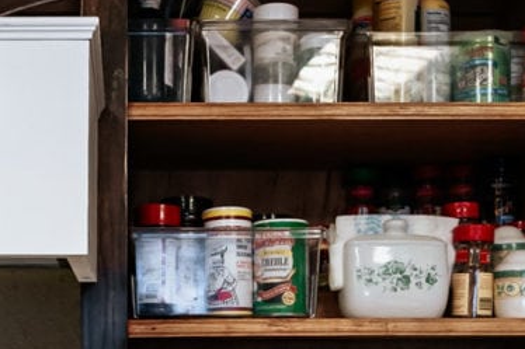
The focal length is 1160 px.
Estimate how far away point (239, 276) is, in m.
1.081
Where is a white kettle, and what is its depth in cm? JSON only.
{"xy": [392, 267], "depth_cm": 107.3}
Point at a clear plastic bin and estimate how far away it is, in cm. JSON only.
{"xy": [445, 67], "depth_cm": 110.2}
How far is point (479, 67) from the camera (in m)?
1.096
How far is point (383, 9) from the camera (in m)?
1.113
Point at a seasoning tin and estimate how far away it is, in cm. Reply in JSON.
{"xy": [229, 261], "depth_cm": 108.0}
